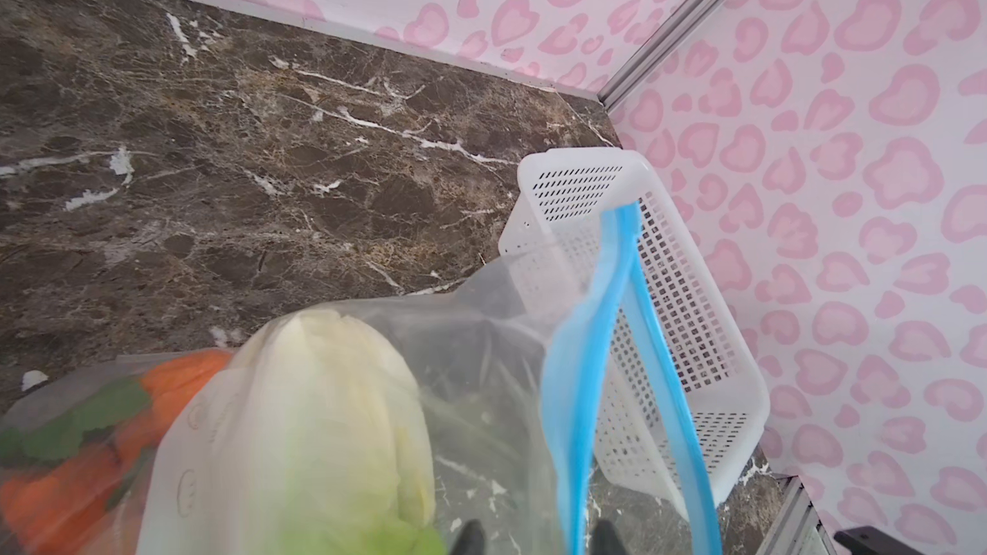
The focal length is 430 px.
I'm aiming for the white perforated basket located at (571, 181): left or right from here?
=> right
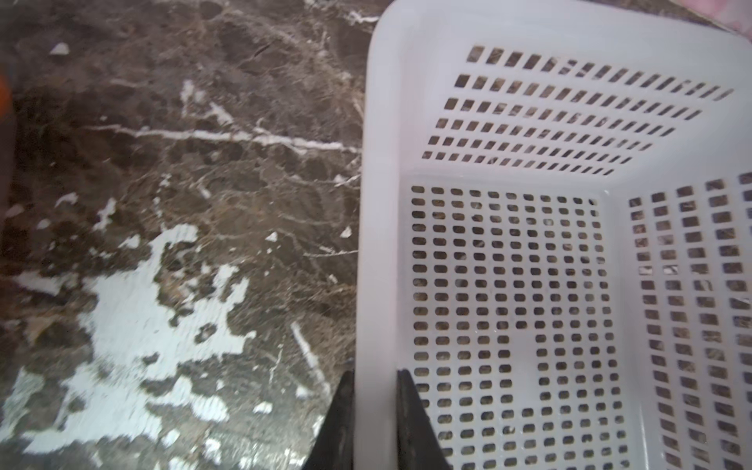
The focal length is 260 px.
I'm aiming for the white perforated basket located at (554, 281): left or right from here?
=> right
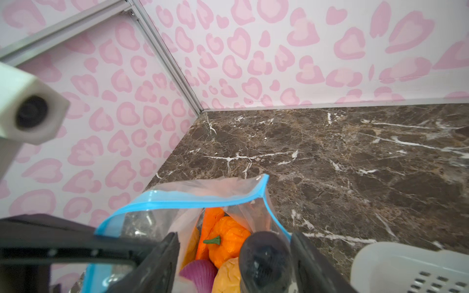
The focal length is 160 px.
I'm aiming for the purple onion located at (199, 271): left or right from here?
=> left
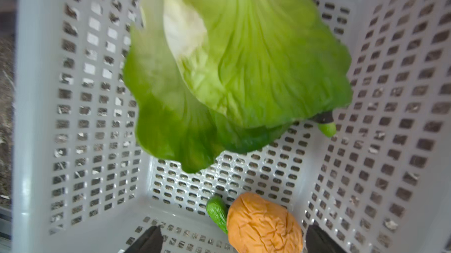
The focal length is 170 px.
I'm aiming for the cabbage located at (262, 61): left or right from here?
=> right
